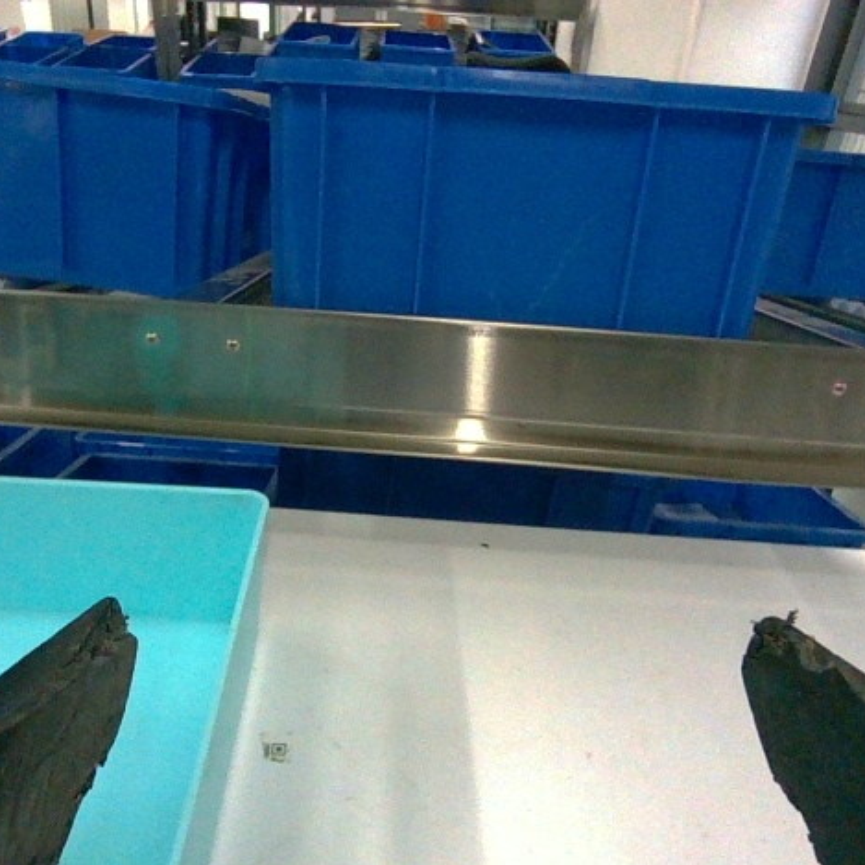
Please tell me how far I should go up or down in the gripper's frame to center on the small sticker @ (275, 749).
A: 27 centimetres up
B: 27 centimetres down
B
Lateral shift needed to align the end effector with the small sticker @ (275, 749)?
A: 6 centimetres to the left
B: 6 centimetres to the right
A
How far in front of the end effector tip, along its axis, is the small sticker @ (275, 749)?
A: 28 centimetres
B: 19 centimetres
B
